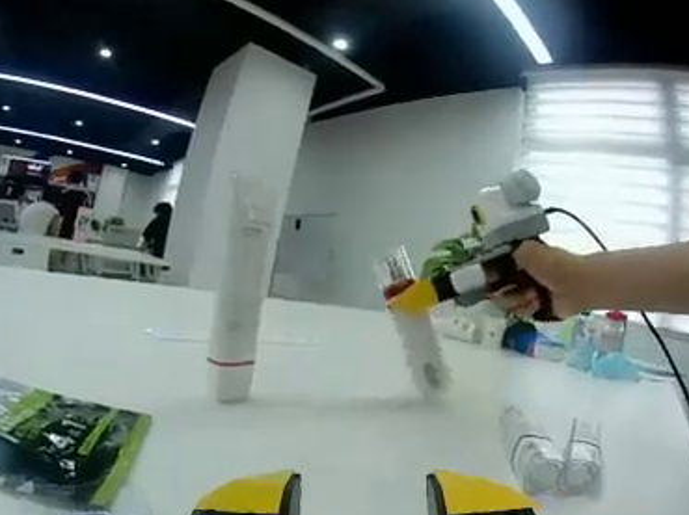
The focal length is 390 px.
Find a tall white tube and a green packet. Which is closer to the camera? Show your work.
Tall white tube: pixel (256, 201), depth ≈ 28.9 cm
Green packet: pixel (36, 443), depth ≈ 14.4 cm
Compare the depths: 14.4 < 28.9
Closer: green packet
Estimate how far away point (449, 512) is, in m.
0.084
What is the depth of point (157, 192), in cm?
529.5
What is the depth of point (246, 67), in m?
2.547
